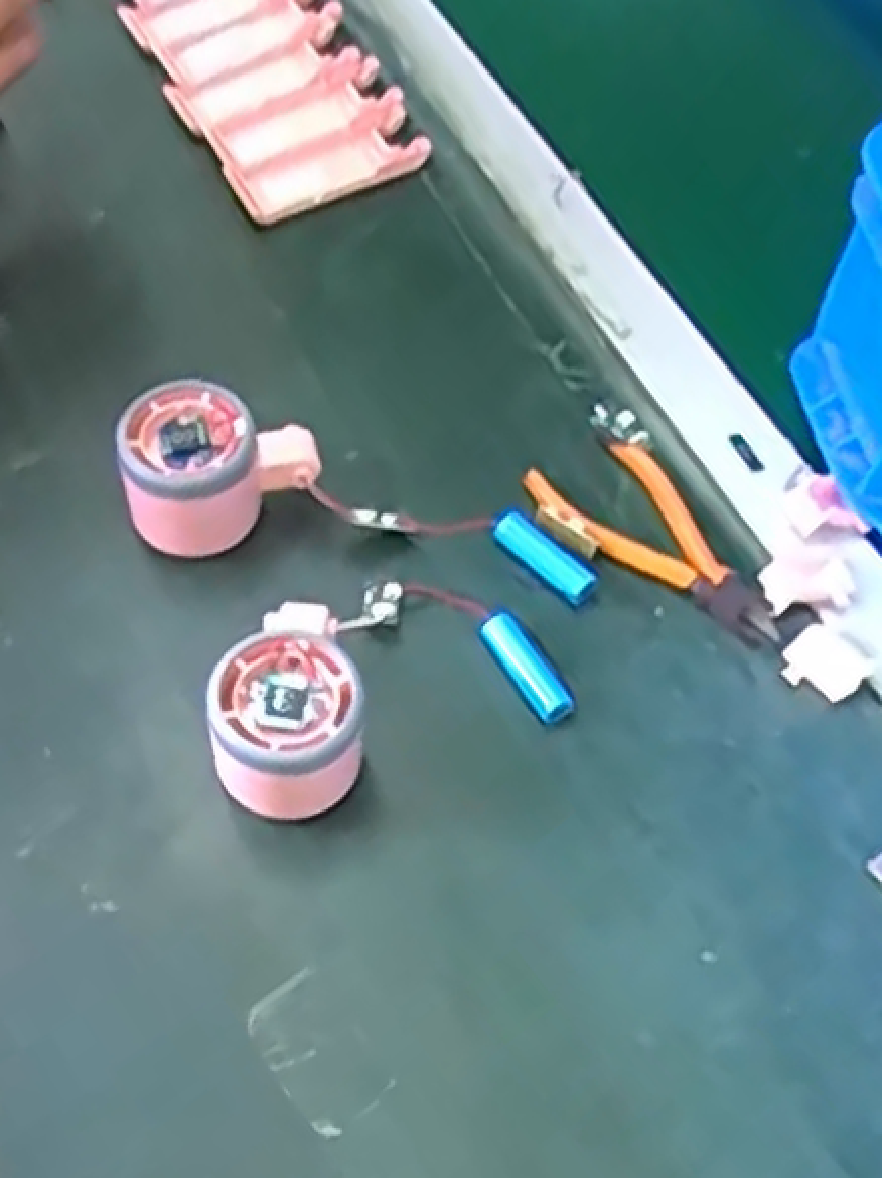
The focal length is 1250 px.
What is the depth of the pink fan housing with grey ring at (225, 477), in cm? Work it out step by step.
Edge pixels: (118, 468), (321, 468)
True span across the view ≈ 8.7 cm
Span in the image = 321 - 118 = 203 px
Depth = focal length * true span / span in the image = 1250 * 8.7 / 203 = 53.6 cm
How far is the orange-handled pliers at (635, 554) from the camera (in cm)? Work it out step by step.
Edge pixels: (522, 478), (774, 623)
True span across the view ≈ 12.5 cm
Span in the image = sqrt((774 - 522)^2 + (623 - 478)^2) = 291 px
Depth = focal length * true span / span in the image = 1250 * 12.5 / 291 = 53.7 cm
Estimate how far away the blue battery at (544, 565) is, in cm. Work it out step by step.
Edge pixels: (495, 519), (592, 595)
True span across the view ≈ 5.2 cm
Span in the image = sqrt((592 - 495)^2 + (595 - 519)^2) = 123 px
Depth = focal length * true span / span in the image = 1250 * 5.2 / 123 = 52.8 cm
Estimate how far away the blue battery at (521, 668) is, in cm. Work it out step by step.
Edge pixels: (490, 614), (566, 720)
True span across the view ≈ 5.3 cm
Span in the image = sqrt((566 - 490)^2 + (720 - 614)^2) = 130 px
Depth = focal length * true span / span in the image = 1250 * 5.3 / 130 = 51.0 cm
